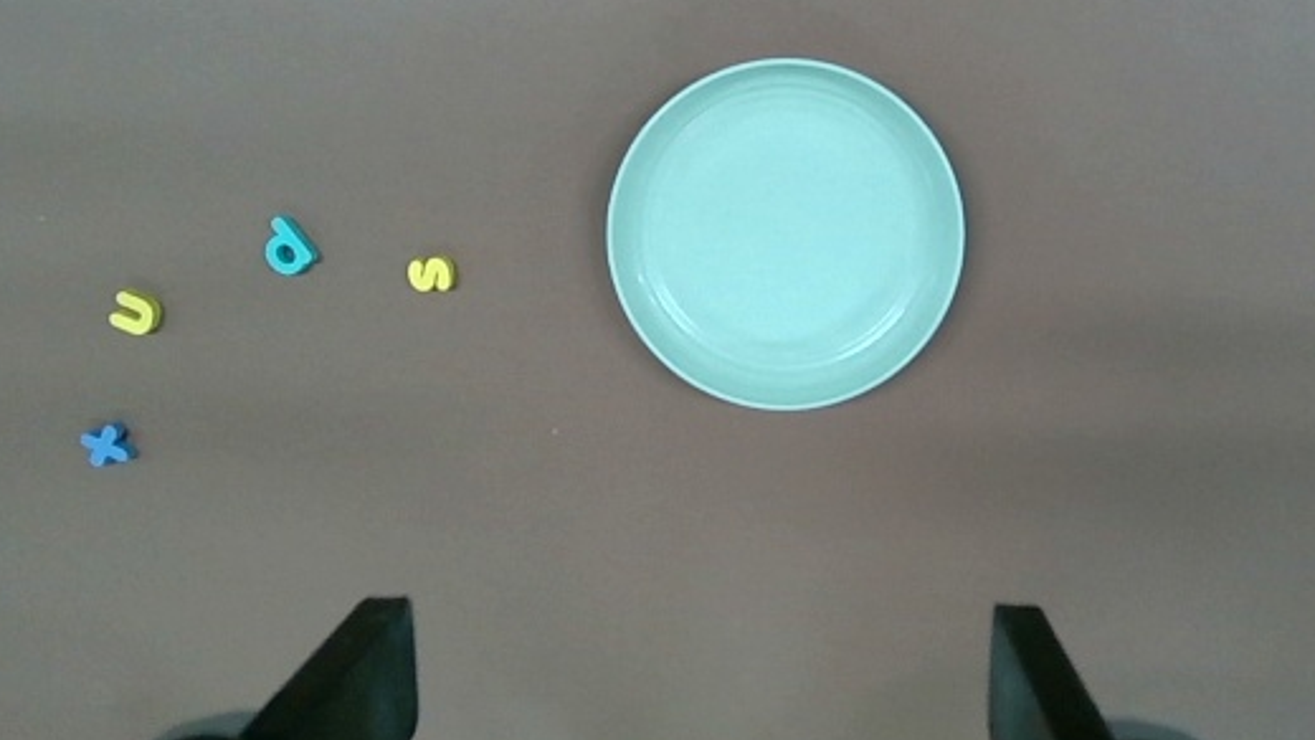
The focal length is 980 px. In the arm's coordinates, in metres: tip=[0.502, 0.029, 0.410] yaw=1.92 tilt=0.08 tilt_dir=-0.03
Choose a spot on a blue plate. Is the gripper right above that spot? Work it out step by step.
Blue plate: at (784, 214)
Going straight down, the gripper lands at: (771, 240)
Gap right in the picture ≈ 0.007 m
Gap up in the picture ≈ 0.016 m
Picture right, in the arm's axes = (cos(yaw), sin(yaw)) = (cos(1.92), sin(1.92)) = (-0.342, 0.940)
Picture up, in the arm's axes = (-sin(yaw), cos(yaw)) = (-0.940, -0.342)
Move = gap right × picture right + gap up × picture up = 0.007 × (-0.342, 0.940) + 0.016 × (-0.940, -0.342) = (-0.017, 0.001) m
New position = tip + move = (0.502, 0.029) + (-0.017, 0.001) = (0.485, 0.030) m
Length of the move = √((-0.017)² + 0.001²) = 0.017 m
Lined up (within 0.02 m)? 0.017 < 0.02, so yes
